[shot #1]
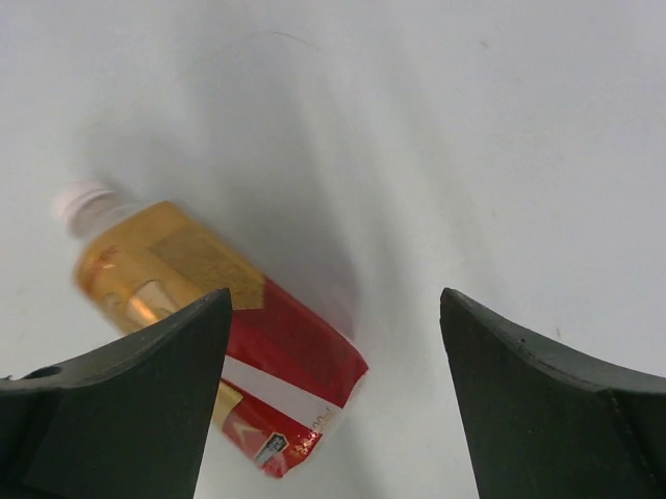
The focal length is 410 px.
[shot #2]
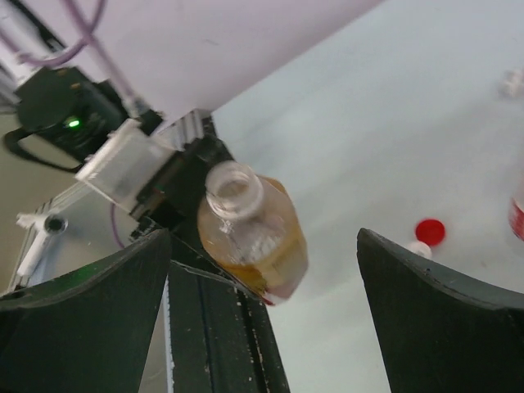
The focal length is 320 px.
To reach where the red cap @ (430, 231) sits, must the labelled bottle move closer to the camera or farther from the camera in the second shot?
farther
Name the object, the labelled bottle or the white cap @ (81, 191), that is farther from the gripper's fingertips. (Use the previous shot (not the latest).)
white cap
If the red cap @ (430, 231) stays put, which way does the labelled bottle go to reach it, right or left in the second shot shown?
right
